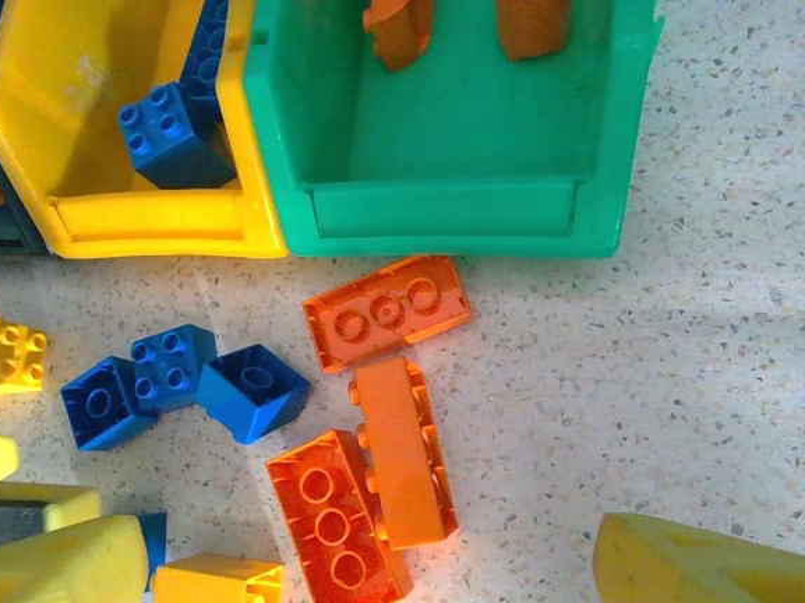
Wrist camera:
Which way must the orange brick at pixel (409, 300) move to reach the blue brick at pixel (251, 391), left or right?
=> left
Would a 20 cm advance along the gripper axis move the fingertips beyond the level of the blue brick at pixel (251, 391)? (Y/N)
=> Y
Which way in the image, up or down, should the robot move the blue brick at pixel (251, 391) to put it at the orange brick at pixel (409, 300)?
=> up
